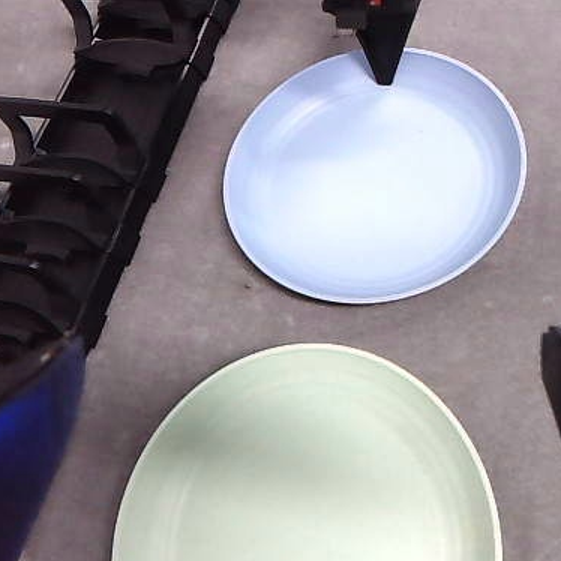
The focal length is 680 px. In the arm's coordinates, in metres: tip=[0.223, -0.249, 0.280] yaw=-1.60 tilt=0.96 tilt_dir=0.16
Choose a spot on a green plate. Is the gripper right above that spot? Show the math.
Green plate: pixel (303, 471)
Where the gripper would land: (457, 540)
Error right in the image ≈ -0.079 m
Error up in the image ≈ 0.038 m
Image right, in the arm's axes = (cos(yaw), sin(yaw)) = (cos(-1.60), sin(-1.60)) = (-0.029, -1.000)
Image up, in the arm's axes = (-sin(yaw), cos(yaw)) = (1.000, -0.029)
Move = error right × image right + error up × image up = -0.079 × (-0.029, -1.000) + 0.038 × (1.000, -0.029) = (0.040, 0.078) m
Goal = tip + move = (0.223, -0.249) + (0.040, 0.078) = (0.263, -0.171) m
Distance to move = √(0.040² + 0.078²) = 0.088 m
Lined up (within 0.02 m)? 0.088 ≥ 0.02, so no
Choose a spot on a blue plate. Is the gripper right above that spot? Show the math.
Blue plate: pixel (371, 176)
Where the gripper would land: (457, 540)
Error right in the image ≈ -0.029 m
Error up in the image ≈ 0.226 m
Image right, in the arm's axes = (cos(yaw), sin(yaw)) = (cos(-1.60), sin(-1.60)) = (-0.029, -1.000)
Image up, in the arm's axes = (-sin(yaw), cos(yaw)) = (1.000, -0.029)
Move = error right × image right + error up × image up = -0.029 × (-0.029, -1.000) + 0.226 × (1.000, -0.029) = (0.227, 0.022) m
Goal = tip + move = (0.223, -0.249) + (0.227, 0.022) = (0.450, -0.227) m
Distance to move = √(0.227² + 0.022²) = 0.228 m
Lined up (within 0.02 m)? 0.228 ≥ 0.02, so no
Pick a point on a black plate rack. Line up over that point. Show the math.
Black plate rack: pixel (78, 153)
Where the gripper would land: (457, 540)
Error right in the image ≈ -0.245 m
Error up in the image ≈ 0.270 m
Image right, in the arm's axes = (cos(yaw), sin(yaw)) = (cos(-1.60), sin(-1.60)) = (-0.029, -1.000)
Image up, in the arm's axes = (-sin(yaw), cos(yaw)) = (1.000, -0.029)
Move = error right × image right + error up × image up = -0.245 × (-0.029, -1.000) + 0.270 × (1.000, -0.029) = (0.277, 0.237) m
Goal = tip + move = (0.223, -0.249) + (0.277, 0.237) = (0.500, -0.012) m
Distance to move = √(0.277² + 0.237²) = 0.365 m
Lined up before moving (within 0.02 m)? 0.365 ≥ 0.02, so no
